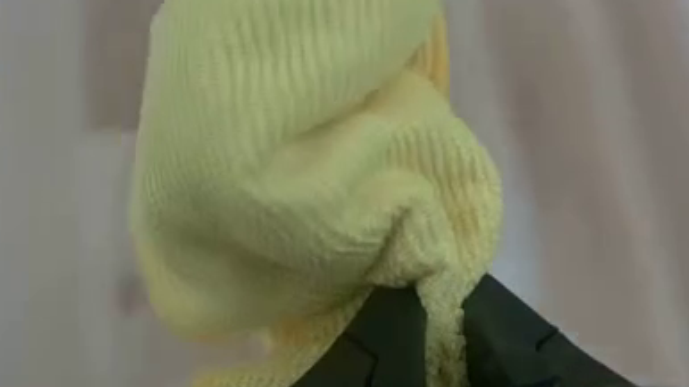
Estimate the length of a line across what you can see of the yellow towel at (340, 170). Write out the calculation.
True span ≈ 6.4 cm
Opposite edges: (136, 155), (496, 183)
Span in the image = √((496 − 136)² + (183 − 155)²) = 361 px
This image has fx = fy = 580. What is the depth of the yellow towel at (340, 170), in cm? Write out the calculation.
Distance = focal length × true span / span in the image = 580 × 6.4 / 361 = 10.3 cm
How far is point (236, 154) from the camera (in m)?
0.094
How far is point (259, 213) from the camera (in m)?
0.095
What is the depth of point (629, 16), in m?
0.228
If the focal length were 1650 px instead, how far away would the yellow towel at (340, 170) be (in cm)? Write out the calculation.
Distance = focal length × true span / span in the image = 1650 × 6.4 / 361 = 29.3 cm
